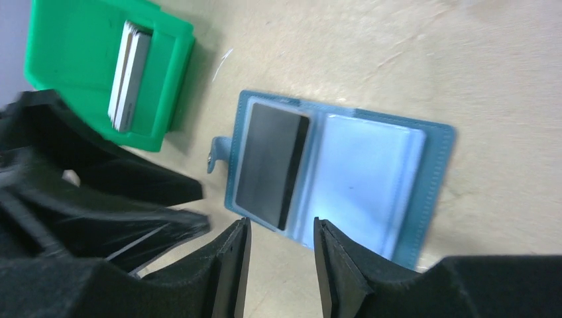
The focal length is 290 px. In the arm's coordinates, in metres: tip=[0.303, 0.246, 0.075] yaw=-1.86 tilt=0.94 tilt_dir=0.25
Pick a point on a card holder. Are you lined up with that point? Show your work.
Card holder: at (333, 162)
Spot straight below the gripper: (327, 199)
Gap right in the picture ≈ 0.004 m
Gap up in the picture ≈ 0.024 m
Picture right, in the arm's axes = (cos(yaw), sin(yaw)) = (cos(-1.86), sin(-1.86)) = (-0.285, -0.958)
Picture up, in the arm's axes = (-sin(yaw), cos(yaw)) = (0.958, -0.285)
Move = gap right · picture right + gap up · picture up = 0.004 · (-0.285, -0.958) + 0.024 · (0.958, -0.285) = (0.022, -0.011) m
Target = tip + move = (0.303, 0.246) + (0.022, -0.011) = (0.325, 0.235) m
Length of the move = √(0.022² + (-0.011)²) = 0.025 m
Lined up (within 0.02 m)? 0.025 ≥ 0.02, so no
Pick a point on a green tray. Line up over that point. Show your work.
Green tray: at (77, 26)
Spot straight below the gripper: (327, 199)
Gap right in the picture ≈ -0.283 m
Gap up in the picture ≈ 0.166 m
Picture right, in the arm's axes = (cos(yaw), sin(yaw)) = (cos(-1.86), sin(-1.86)) = (-0.285, -0.958)
Picture up, in the arm's axes = (-sin(yaw), cos(yaw)) = (0.958, -0.285)
Move = gap right · picture right + gap up · picture up = -0.283 · (-0.285, -0.958) + 0.166 · (0.958, -0.285) = (0.240, 0.224) m
Target = tip + move = (0.303, 0.246) + (0.240, 0.224) = (0.543, 0.470) m
Length of the move = √(0.240² + 0.224²) = 0.328 m
Lined up before moving (within 0.02 m)? 0.328 ≥ 0.02, so no
